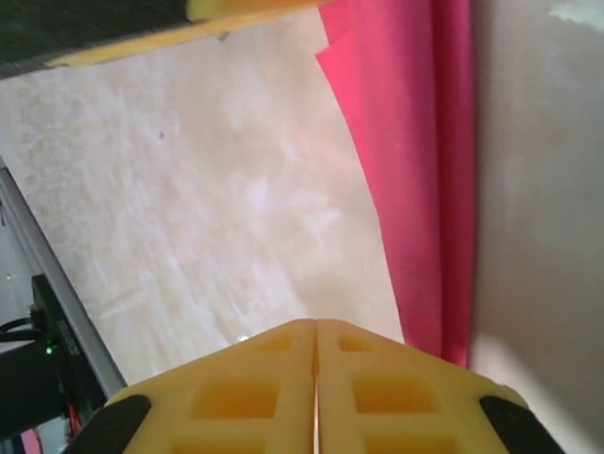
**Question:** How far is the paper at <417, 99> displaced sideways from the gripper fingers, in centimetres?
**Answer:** right: 1.7

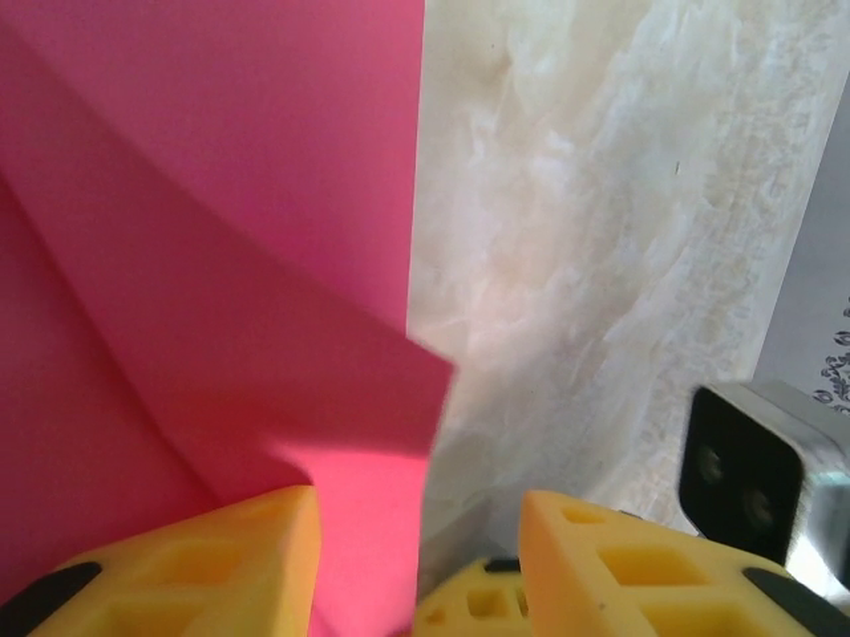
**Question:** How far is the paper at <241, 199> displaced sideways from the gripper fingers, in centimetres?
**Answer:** left: 2.7

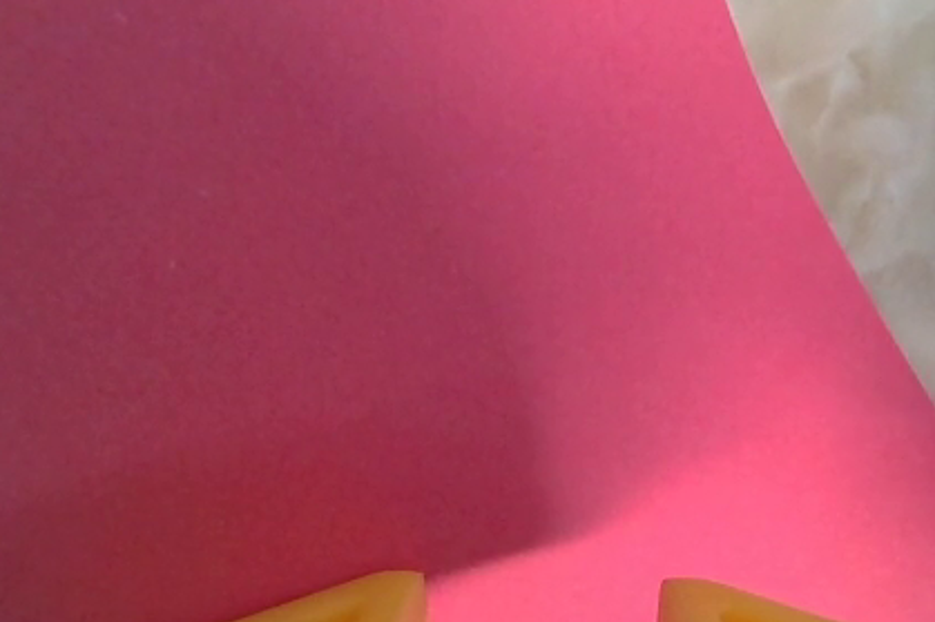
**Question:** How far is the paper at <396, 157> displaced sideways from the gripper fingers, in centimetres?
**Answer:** left: 1.4

